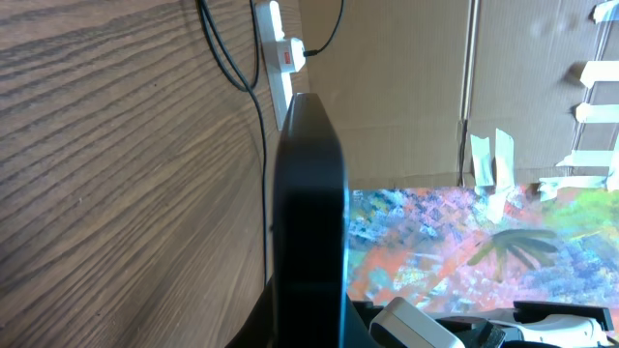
* **pixel <287, 72> camera range:** 495 mm
* **distant one of pixel <545, 146>, pixel <453, 283>:** Pixel <453, 283>
* **pixel <394, 97> ↔ pixel <545, 146> distance:** 473 mm
* **pixel <90, 178>–pixel <154, 327> distance:** 116 mm
* **pixel <287, 72> / pixel <453, 283> distance:** 1061 mm
* **nearest pick (pixel <394, 97>, pixel <154, 327>):** Pixel <154, 327>
* **front-most of pixel <90, 178>, pixel <495, 81>:** Pixel <90, 178>
